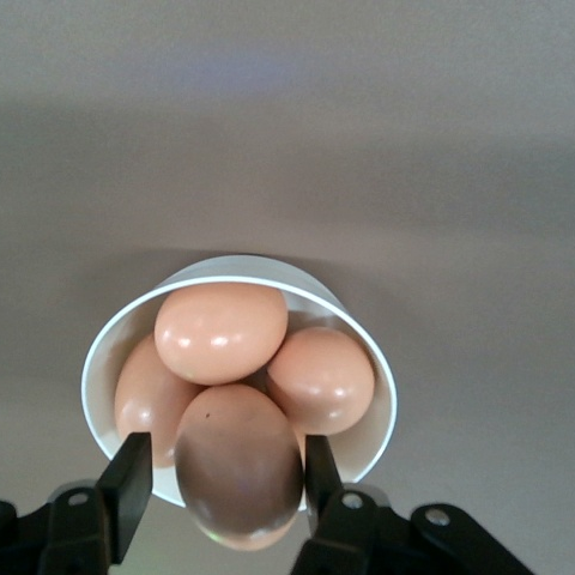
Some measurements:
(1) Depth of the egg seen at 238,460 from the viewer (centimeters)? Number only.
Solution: 14.0
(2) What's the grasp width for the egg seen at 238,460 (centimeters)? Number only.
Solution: 4.0
